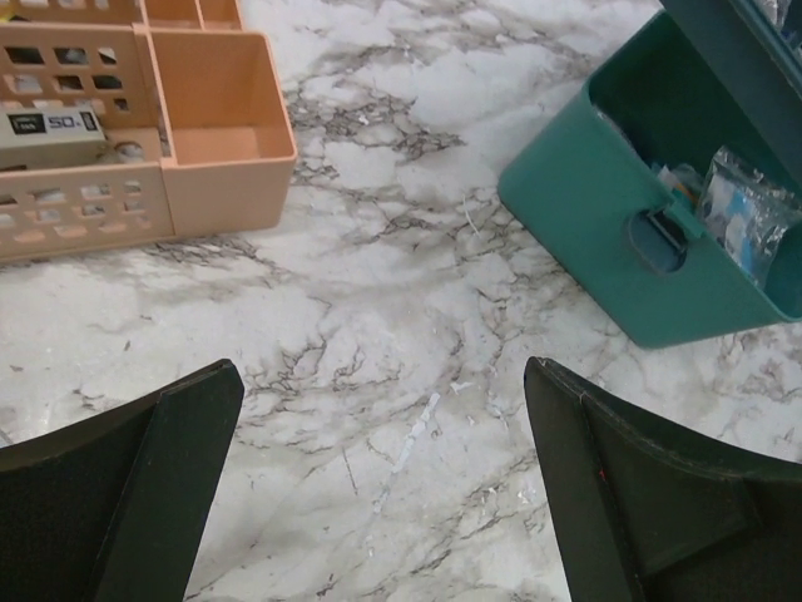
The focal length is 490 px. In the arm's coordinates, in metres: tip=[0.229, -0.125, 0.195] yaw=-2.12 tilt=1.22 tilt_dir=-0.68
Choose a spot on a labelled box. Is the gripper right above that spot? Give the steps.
Labelled box: pixel (50, 126)
Spot straight below the gripper: (297, 423)
Gap right in the picture ≈ -0.153 m
Gap up in the picture ≈ 0.152 m
Picture right, in the arm's axes = (cos(yaw), sin(yaw)) = (cos(-2.12), sin(-2.12)) = (-0.522, -0.853)
Picture up, in the arm's axes = (-sin(yaw), cos(yaw)) = (0.853, -0.522)
Move = gap right × picture right + gap up × picture up = -0.153 × (-0.522, -0.853) + 0.152 × (0.853, -0.522) = (0.210, 0.051) m
New position = tip + move = (0.229, -0.125) + (0.210, 0.051) = (0.439, -0.074) m
Distance to move = √(0.210² + 0.051²) = 0.216 m
Lined up (within 0.02 m)? 0.216 ≥ 0.02, so no
